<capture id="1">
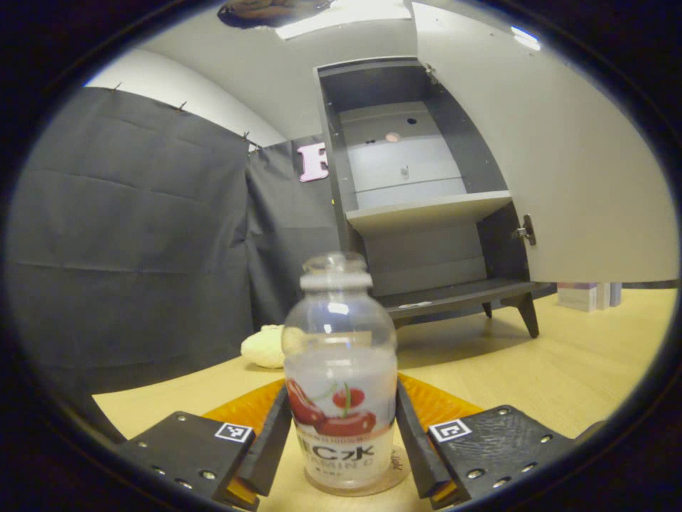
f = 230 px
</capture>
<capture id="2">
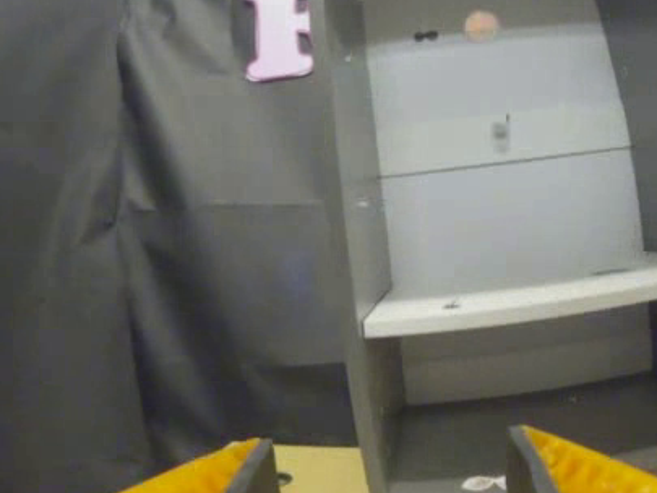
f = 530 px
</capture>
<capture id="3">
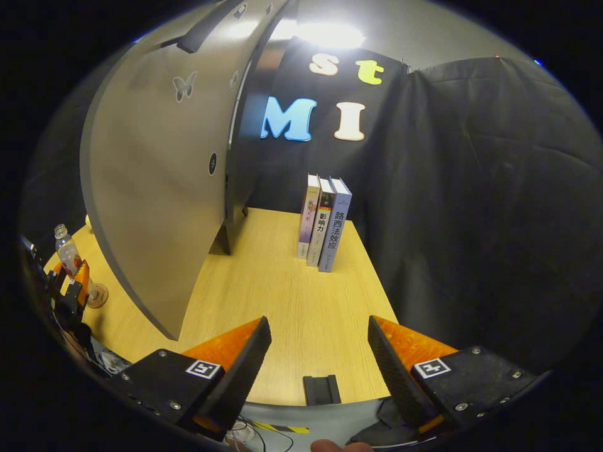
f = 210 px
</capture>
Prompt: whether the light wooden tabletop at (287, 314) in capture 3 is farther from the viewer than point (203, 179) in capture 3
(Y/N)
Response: Y

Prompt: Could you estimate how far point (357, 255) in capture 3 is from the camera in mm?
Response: 650

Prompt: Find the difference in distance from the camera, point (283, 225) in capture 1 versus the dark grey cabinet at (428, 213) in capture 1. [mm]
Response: 739

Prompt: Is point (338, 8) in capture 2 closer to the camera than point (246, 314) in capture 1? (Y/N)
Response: Y

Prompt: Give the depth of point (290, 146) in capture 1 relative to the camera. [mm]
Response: 1448

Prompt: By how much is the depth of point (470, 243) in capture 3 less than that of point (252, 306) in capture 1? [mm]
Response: 565

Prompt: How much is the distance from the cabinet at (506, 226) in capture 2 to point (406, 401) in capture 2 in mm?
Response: 324

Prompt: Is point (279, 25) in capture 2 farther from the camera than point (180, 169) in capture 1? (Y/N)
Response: Y

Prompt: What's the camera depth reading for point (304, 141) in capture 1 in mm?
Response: 1429

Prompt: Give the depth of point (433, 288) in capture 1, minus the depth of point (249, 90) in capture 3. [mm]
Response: 289

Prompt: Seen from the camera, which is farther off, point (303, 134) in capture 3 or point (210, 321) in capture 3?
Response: point (303, 134) in capture 3

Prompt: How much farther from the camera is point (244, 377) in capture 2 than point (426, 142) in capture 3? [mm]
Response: 365

